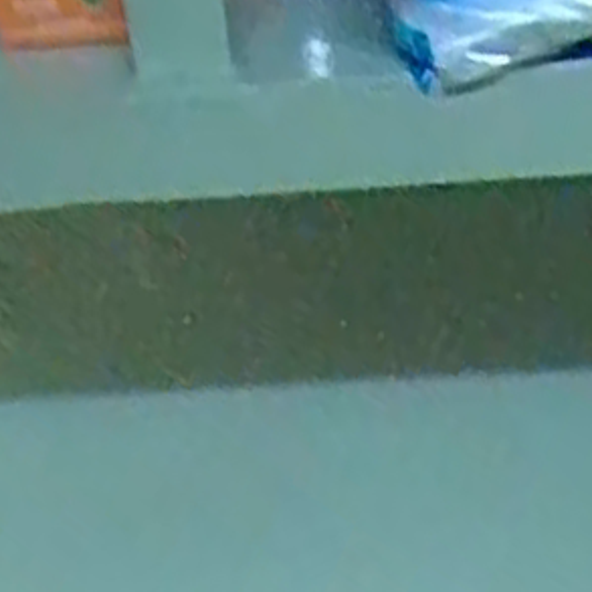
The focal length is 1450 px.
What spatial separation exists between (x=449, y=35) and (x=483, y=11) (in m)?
0.015

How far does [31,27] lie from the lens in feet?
2.052

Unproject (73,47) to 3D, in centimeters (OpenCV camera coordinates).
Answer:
(-9.6, -10.6, 63.0)

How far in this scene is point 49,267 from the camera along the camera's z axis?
0.944 metres

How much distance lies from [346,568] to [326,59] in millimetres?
587

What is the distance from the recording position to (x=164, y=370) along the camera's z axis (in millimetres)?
1061

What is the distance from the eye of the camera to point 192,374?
1.067 m

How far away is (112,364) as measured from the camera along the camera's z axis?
1.045 metres

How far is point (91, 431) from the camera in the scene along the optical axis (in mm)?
1082

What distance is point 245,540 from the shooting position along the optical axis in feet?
3.926

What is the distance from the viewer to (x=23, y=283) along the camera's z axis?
3.080 ft

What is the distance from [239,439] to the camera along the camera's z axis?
44.51 inches

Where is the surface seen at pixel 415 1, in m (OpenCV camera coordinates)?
(0.043, -0.107, 0.536)

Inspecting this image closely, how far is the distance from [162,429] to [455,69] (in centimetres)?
61.1

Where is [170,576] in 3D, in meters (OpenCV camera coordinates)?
(-0.102, 0.230, 1.171)
